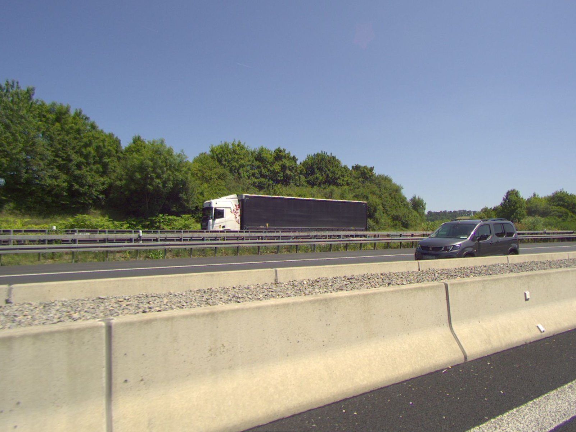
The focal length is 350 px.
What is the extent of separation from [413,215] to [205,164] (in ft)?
120

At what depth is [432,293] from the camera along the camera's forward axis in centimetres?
401

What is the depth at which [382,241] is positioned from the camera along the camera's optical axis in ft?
94.3

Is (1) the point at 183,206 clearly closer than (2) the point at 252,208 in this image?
No

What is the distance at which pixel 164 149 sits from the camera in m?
36.2

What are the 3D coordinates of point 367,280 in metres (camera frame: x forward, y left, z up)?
(5.49, -1.21, -0.96)

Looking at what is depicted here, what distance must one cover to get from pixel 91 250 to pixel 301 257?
1067 cm

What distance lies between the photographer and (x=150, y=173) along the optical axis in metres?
35.0

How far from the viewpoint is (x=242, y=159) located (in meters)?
49.9

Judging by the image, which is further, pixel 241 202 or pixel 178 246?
pixel 241 202

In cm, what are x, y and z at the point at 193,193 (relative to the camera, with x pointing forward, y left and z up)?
(4068, 1093, 244)

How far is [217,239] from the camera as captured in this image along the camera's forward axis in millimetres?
18889

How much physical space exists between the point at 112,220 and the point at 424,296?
118 feet

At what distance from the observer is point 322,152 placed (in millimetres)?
59554

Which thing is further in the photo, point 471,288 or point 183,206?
point 183,206

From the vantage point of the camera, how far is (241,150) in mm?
51521

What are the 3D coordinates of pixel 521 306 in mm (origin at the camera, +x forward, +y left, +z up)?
(4957, -3212, -1196)

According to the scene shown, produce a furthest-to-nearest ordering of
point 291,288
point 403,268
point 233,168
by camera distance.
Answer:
1. point 233,168
2. point 403,268
3. point 291,288

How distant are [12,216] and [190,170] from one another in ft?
121

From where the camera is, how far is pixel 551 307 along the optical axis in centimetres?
530

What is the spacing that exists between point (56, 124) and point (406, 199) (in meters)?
53.8

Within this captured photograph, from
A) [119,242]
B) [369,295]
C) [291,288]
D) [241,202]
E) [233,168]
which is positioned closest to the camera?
[369,295]

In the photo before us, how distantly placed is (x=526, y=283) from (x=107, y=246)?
1601 cm
